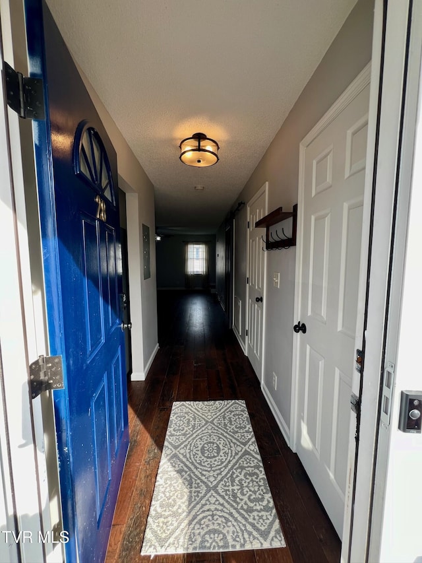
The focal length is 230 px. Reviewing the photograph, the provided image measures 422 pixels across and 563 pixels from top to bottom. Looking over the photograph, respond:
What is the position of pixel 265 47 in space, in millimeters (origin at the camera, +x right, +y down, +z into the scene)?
(269, -1156, 1150)

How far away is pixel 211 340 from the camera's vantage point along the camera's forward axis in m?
4.00

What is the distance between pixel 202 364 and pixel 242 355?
25.5 inches

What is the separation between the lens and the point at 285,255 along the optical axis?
1797 millimetres

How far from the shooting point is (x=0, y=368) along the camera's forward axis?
0.60m

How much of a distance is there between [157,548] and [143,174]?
3066 millimetres

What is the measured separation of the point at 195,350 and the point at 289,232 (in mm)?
2428

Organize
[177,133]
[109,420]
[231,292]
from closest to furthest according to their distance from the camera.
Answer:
[109,420], [177,133], [231,292]

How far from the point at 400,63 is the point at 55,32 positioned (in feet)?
3.38

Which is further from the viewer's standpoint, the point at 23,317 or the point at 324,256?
the point at 324,256

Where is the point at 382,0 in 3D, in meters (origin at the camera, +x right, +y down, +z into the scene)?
(0.44, -0.72, 0.60)

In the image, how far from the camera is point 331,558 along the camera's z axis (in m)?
1.08

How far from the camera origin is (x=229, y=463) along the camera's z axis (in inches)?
61.8

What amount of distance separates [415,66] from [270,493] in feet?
6.29

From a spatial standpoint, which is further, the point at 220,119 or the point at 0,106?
the point at 220,119

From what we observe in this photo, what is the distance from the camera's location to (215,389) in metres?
2.47

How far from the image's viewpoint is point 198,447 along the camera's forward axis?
5.61 ft

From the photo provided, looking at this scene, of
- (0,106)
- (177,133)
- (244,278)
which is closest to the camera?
(0,106)

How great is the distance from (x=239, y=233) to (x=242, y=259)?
1.67 feet

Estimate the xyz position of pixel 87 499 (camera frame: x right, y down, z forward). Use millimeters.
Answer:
(-484, 852, 912)

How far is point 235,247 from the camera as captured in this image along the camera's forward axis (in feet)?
14.2

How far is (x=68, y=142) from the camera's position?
2.74 ft
